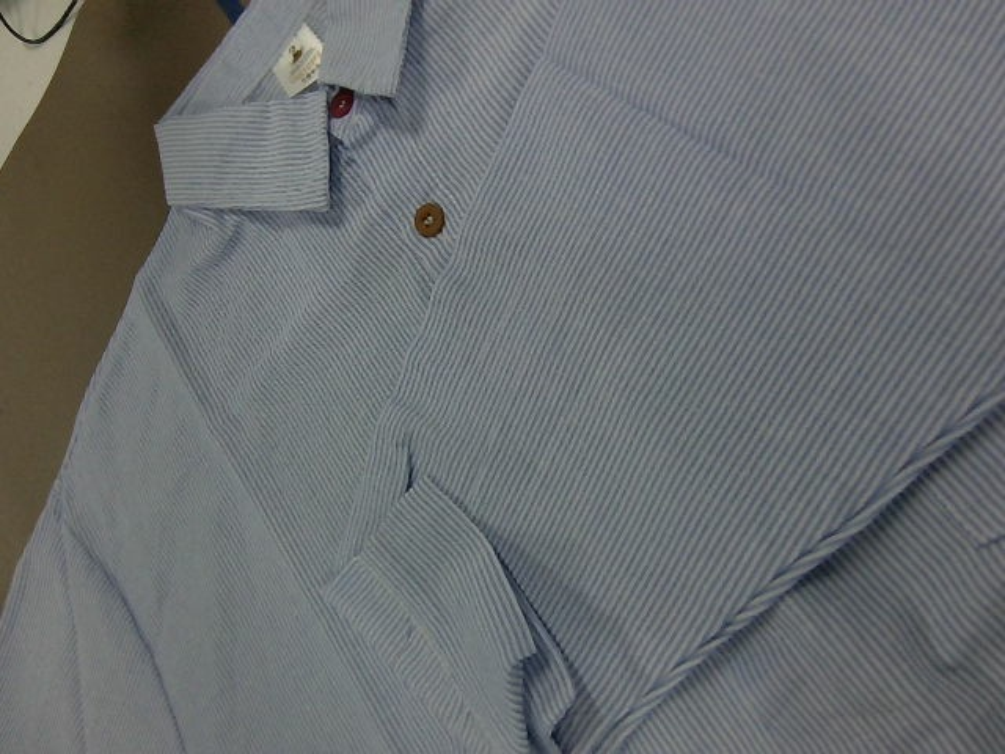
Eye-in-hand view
I'm curious how wide the label at pixel (299,63) is. No need to be exact. About 26 mm.
What distance separates the label at pixel (299,63) from the camera? No need to be exact. About 321 mm.
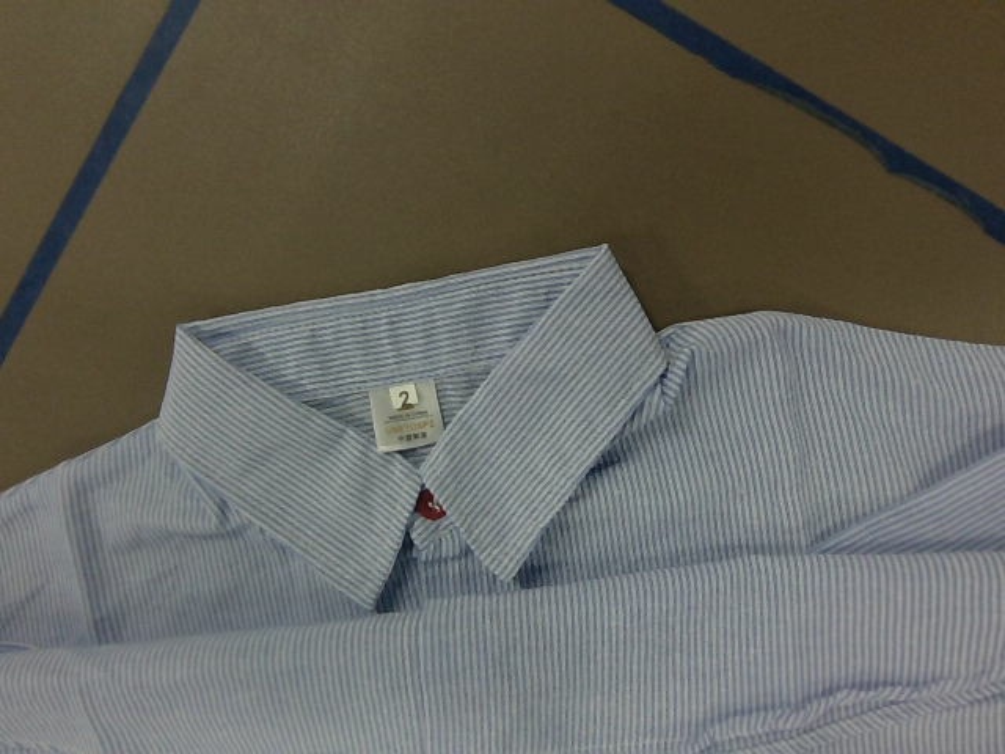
What distance separates the label at pixel (405,409) from the camera? No need to be exact. About 271 mm.
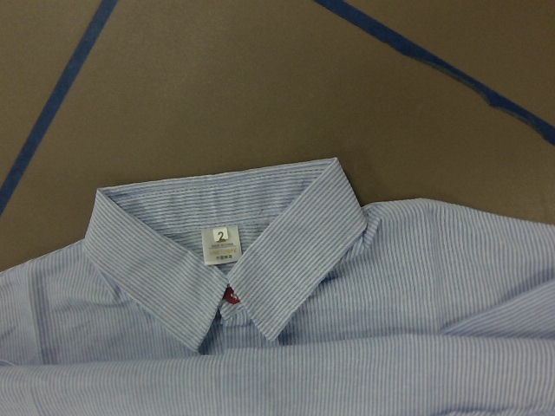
What distance separates the label at pixel (220,240) from the camera? No need to be exact. About 271 mm.
